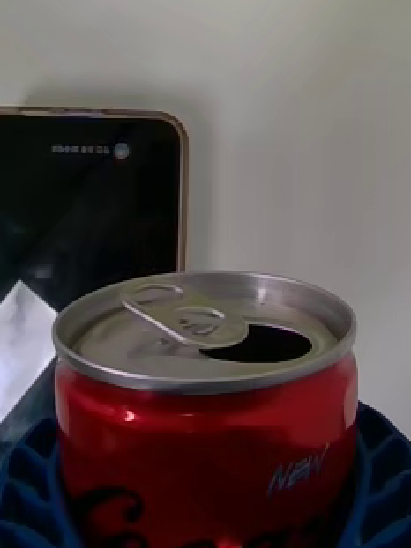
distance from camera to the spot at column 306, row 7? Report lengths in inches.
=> Roughly 11.3 in.
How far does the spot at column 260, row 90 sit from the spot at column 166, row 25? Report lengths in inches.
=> Roughly 1.9 in.
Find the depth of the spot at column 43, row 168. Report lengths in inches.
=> Roughly 10.0 in.
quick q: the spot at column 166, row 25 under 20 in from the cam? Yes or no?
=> Yes.
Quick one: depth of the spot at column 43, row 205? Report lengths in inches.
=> Roughly 10.1 in.
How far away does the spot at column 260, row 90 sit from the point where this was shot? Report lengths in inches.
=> Roughly 11.5 in.
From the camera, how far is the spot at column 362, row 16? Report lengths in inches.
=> Roughly 11.4 in.
